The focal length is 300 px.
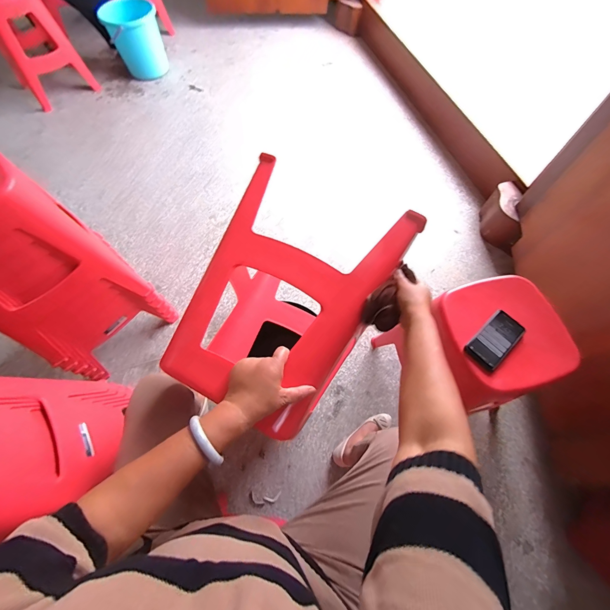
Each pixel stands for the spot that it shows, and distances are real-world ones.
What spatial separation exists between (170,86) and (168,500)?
2360 mm

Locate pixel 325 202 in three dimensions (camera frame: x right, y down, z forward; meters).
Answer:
(0.113, -0.555, 1.615)

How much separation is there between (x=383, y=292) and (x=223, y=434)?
13.65 inches

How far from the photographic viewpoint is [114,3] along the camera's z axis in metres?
1.702

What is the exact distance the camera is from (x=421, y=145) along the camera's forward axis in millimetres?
1737

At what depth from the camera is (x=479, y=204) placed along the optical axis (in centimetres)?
153.8

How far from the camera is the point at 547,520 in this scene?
3.007 ft

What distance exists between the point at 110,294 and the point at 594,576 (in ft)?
5.171

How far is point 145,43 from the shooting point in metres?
1.809

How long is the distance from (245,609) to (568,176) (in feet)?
4.789

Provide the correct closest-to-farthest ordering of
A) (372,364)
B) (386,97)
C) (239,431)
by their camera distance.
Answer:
(239,431) → (372,364) → (386,97)

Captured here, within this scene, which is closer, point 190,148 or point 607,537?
point 607,537

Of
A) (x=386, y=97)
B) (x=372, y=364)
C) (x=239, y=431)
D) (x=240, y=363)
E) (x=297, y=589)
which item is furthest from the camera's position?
(x=386, y=97)

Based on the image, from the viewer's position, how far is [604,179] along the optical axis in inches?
36.58

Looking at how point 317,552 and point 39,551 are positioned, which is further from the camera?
point 317,552

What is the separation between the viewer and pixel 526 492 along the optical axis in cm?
97.5

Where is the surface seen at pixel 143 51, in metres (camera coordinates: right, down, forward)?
(-1.002, -1.577, 1.856)

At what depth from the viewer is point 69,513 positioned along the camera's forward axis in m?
0.322

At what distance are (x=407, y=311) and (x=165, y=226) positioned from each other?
4.277 feet

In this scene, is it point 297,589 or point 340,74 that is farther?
point 340,74

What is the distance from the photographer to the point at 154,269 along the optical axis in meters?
1.327

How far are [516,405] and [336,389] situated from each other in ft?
2.231

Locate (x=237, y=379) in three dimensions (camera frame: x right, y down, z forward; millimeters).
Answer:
(-102, 113, 455)
